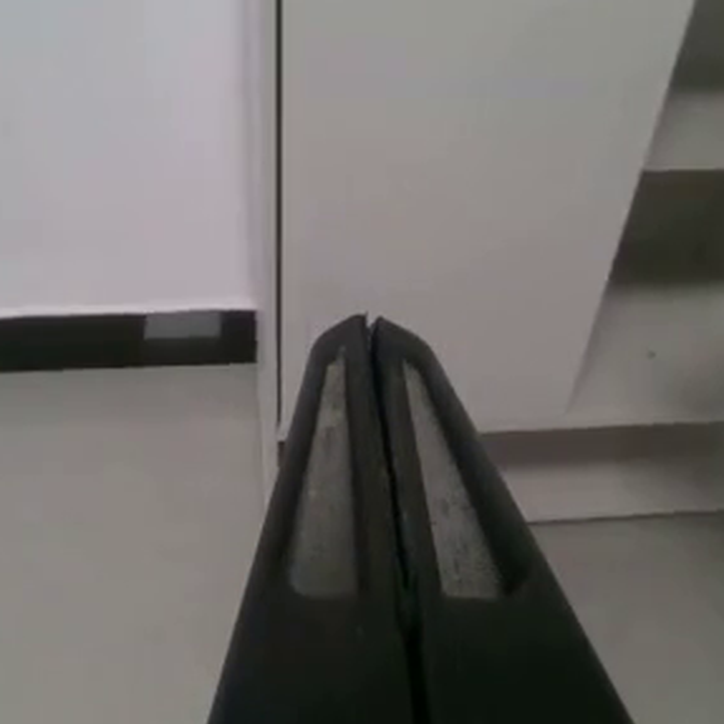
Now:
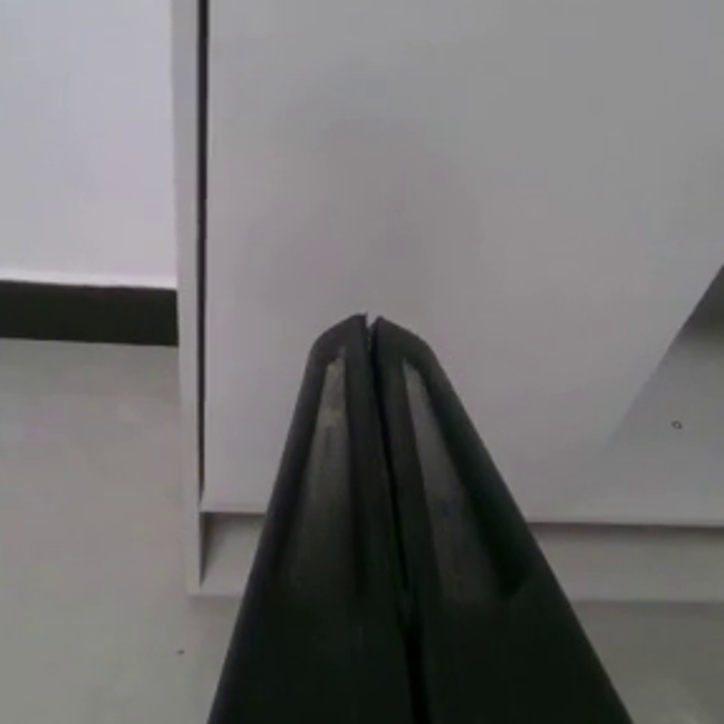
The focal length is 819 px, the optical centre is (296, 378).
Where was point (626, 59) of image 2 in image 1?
[547, 42]
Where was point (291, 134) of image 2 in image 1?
[344, 112]
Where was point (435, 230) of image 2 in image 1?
[441, 173]
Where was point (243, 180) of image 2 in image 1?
[315, 146]
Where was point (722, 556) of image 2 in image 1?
[701, 471]
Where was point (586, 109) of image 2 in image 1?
[527, 78]
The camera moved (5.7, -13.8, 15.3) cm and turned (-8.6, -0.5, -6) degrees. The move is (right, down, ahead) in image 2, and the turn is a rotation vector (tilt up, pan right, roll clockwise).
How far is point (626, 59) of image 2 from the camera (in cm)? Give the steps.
In image 1: (547, 42)
Lens distortion: small
With the camera's turn undone = (547, 42) rotated by (8.6, 0.5, 6) degrees = (617, -81)
Parallax in y = -81 - 59 = -140 px
Pixels from centre = -81 - 378 = -459 px
Depth = (focal length × move down - pixels from centre × move ahead) / parallax = (819 × (-13.8) - (-459) × 15.3) / (-140) = (-11302.2 - (-7022.7)) / (-140) = -4279.5 / (-140) = 30.6 cm
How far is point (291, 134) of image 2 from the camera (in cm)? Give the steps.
In image 1: (344, 112)
Lens distortion: small
With the camera's turn undone = (344, 112) rotated by (8.6, 0.5, 6) degrees = (390, -25)
Parallax in y = -25 - 134 = -159 px
Pixels from centre = -25 - 378 = -403 px
Depth = (focal length × move down - pixels from centre × move ahead) / parallax = (819 × (-13.8) - (-403) × 15.3) / (-159) = (-11302.2 - (-6165.9)) / (-159) = -5136.3 / (-159) = 32.3 cm
